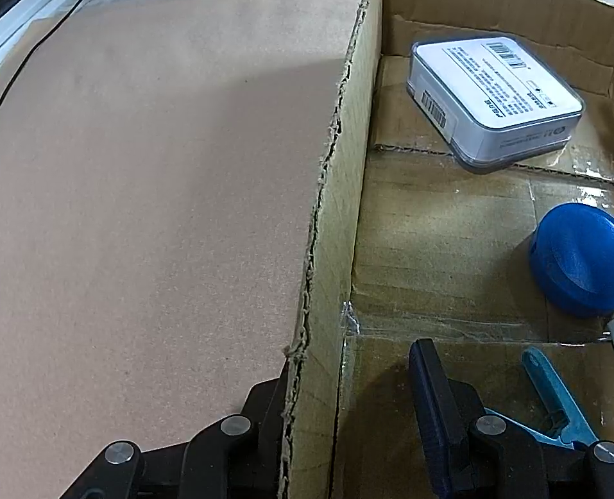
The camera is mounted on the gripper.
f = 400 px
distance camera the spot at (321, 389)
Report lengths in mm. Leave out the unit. 93
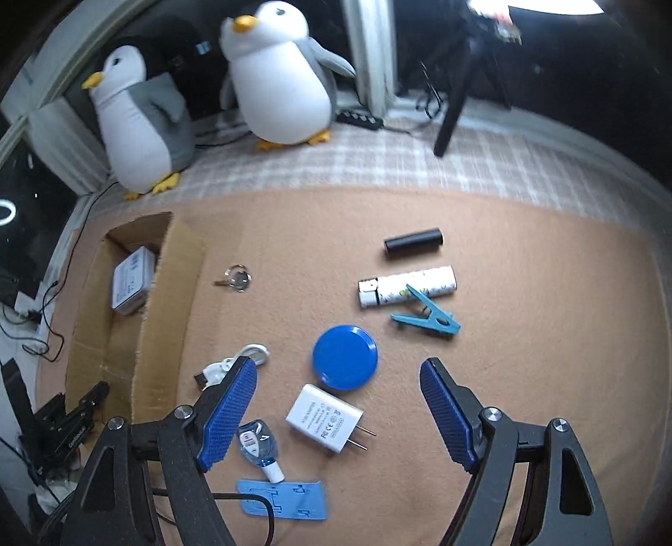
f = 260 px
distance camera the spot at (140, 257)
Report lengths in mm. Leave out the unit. 241
